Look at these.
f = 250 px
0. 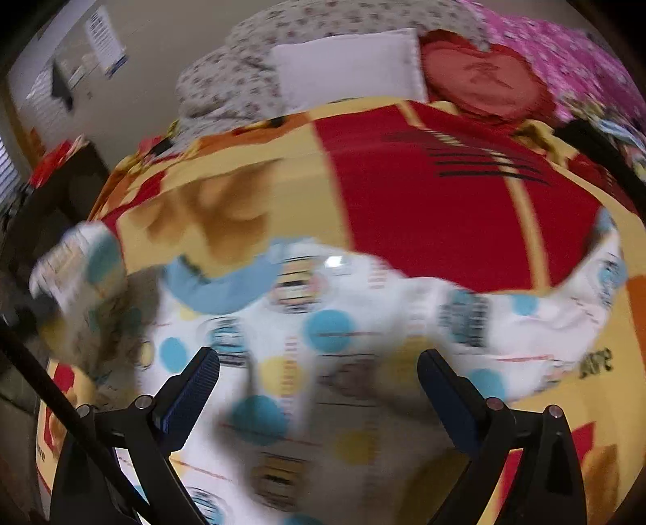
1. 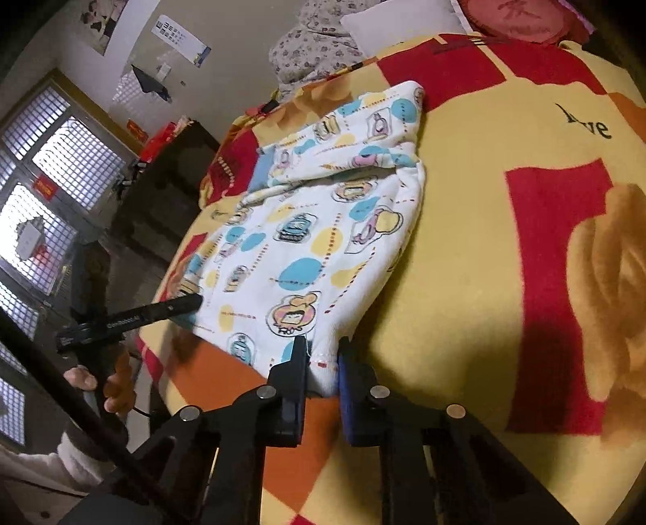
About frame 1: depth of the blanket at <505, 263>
11cm
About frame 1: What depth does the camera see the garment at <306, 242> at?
20cm
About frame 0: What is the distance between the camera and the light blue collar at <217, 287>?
16cm
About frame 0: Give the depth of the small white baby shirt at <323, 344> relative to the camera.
14cm
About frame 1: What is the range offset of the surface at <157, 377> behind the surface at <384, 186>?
8cm
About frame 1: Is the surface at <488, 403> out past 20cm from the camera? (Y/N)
N
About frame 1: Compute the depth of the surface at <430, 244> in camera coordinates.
14cm
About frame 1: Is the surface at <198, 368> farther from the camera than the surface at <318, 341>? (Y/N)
Y
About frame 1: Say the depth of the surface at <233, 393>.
17cm
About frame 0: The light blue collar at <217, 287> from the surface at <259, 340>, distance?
5cm
